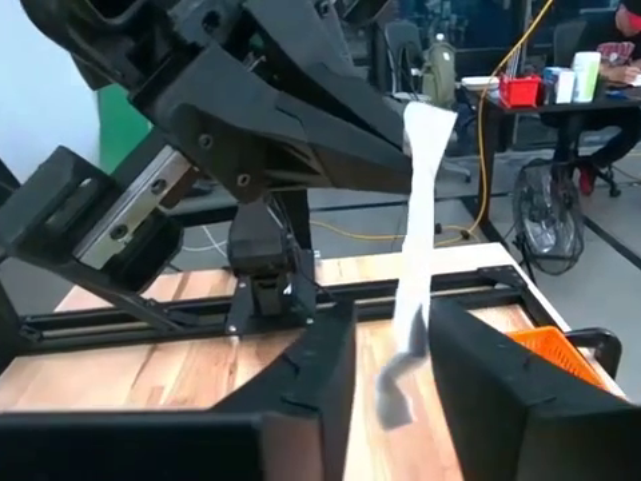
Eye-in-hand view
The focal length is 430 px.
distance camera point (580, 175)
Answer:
266 cm.
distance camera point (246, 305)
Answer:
64 cm.
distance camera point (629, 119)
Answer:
218 cm.
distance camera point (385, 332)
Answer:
60 cm.
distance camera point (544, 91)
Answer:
202 cm.
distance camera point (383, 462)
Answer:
43 cm.
